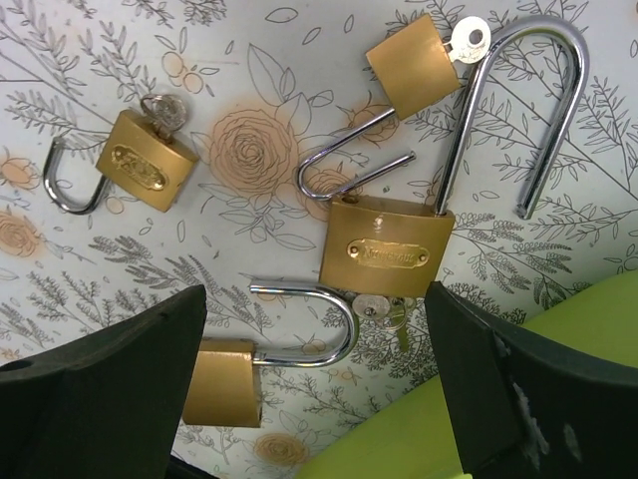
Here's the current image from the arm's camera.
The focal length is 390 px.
Sighting down the gripper, is the smaller padlock at column 411, row 66 within 40 mm of that line?
[1] No
[2] Yes
1
How far is it from the fingertips to the small silver key at column 375, row 307?
[1] 108 mm
[2] 66 mm
[3] 40 mm
2
How far left or right of the fingertips is the large padlock at column 390, row 254?
[1] left by 34 mm
[2] right by 34 mm
2
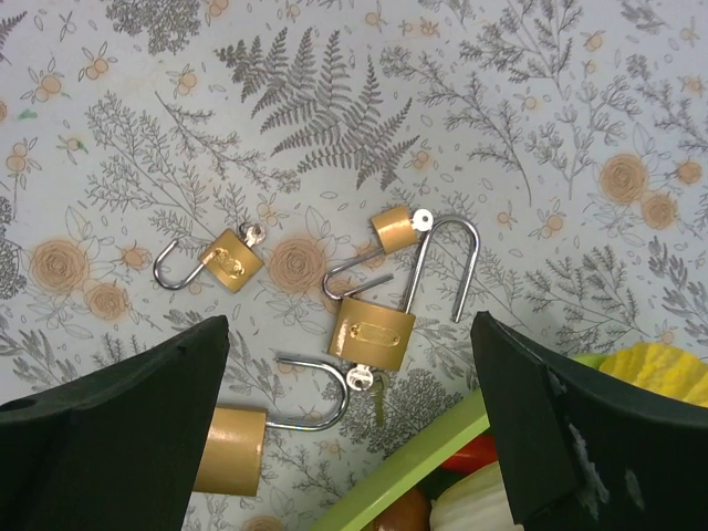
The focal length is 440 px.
How far is it from the fingertips to the tiny silver key at column 361, row 377?
[1] 193 mm
[2] 114 mm
1
How far left or right of the fingertips is the medium padlock at column 374, row 329 in mm?
Right by 16 mm
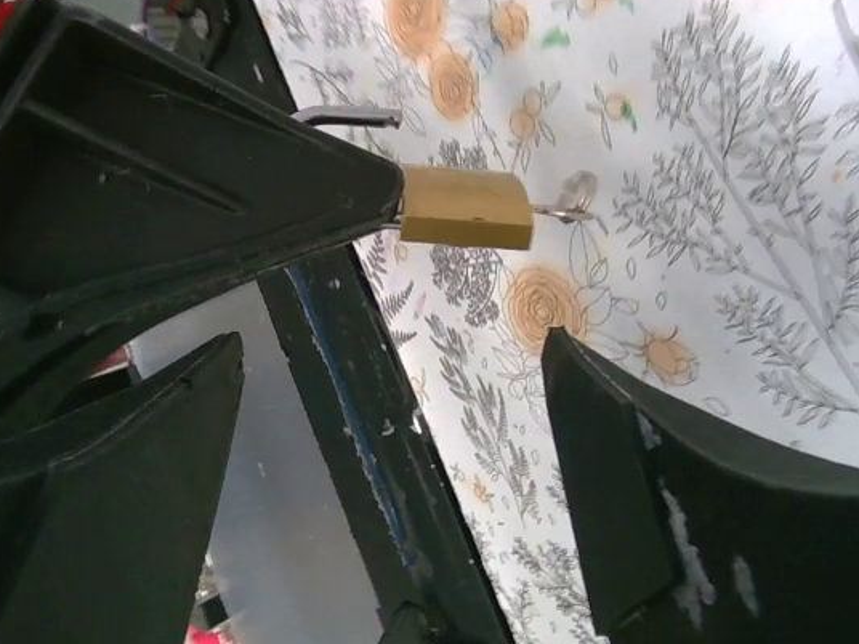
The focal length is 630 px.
How far is it from the fingertips to the silver key?
[1] 259 mm
[2] 122 mm
[3] 27 mm
[4] 57 mm
2
How far left or right of the fingertips is the padlock in mm?
Right by 17 mm
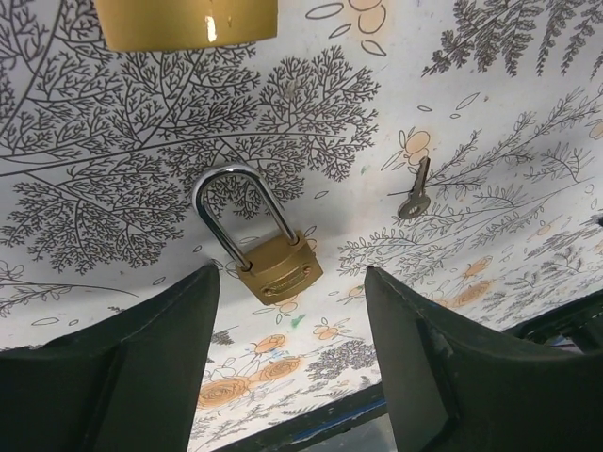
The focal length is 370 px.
How far is it from the fingertips to the tiny silver metal key at column 415, row 193?
[1] 157 mm
[2] 63 mm
[3] 100 mm
2
How far left or right of the fingertips is the steel shackle at column 272, row 204 in mm?
Left by 6 mm
